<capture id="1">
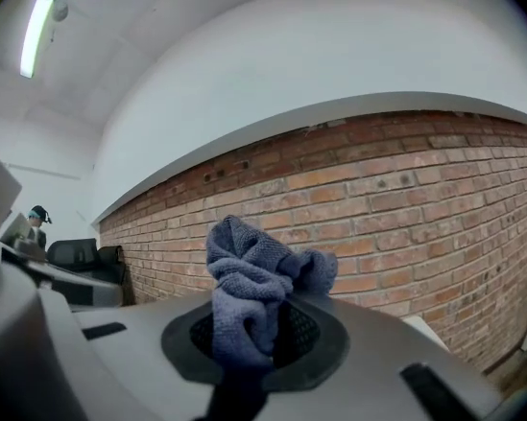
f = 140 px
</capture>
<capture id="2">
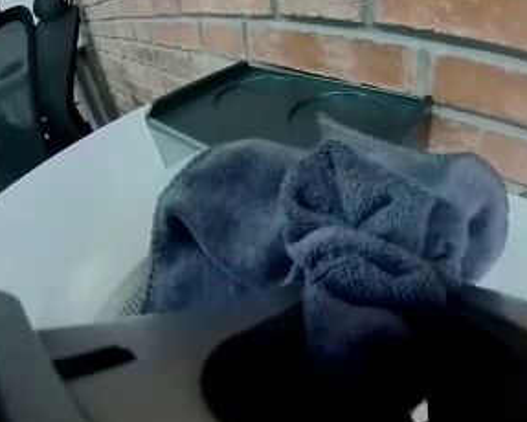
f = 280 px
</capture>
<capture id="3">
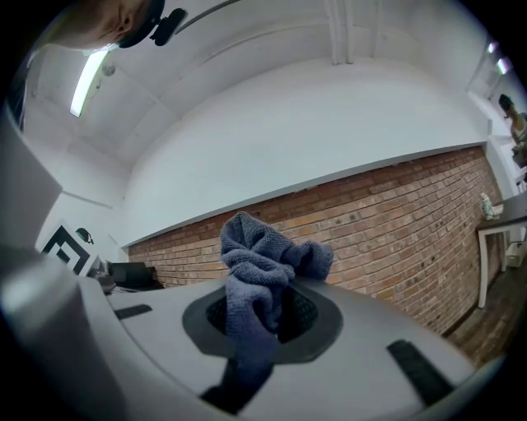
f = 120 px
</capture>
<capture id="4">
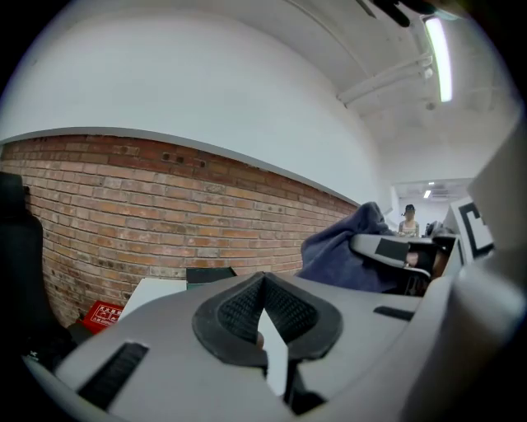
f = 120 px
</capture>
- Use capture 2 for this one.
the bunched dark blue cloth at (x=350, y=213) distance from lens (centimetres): 8
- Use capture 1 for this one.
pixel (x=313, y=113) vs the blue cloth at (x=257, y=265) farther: pixel (x=313, y=113)
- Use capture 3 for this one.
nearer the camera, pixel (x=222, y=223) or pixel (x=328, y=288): pixel (x=328, y=288)
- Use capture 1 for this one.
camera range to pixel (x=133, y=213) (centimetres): 91
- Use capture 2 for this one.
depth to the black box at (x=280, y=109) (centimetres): 25
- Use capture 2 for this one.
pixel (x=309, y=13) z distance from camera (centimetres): 23
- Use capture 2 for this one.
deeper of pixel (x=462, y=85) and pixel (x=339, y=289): pixel (x=462, y=85)
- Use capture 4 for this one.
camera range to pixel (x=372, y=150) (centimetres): 177
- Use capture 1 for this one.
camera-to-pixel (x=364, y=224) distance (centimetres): 39
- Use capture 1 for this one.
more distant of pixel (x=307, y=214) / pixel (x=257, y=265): pixel (x=307, y=214)
